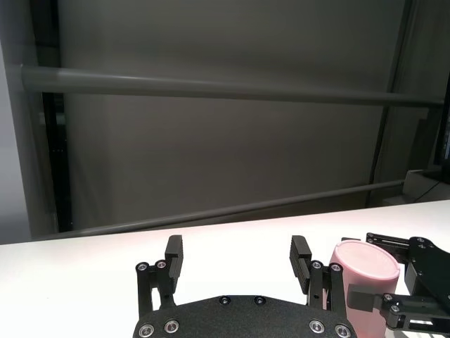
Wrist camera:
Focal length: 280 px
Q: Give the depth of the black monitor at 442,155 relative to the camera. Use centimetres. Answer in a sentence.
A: I'd say 90.9 cm.
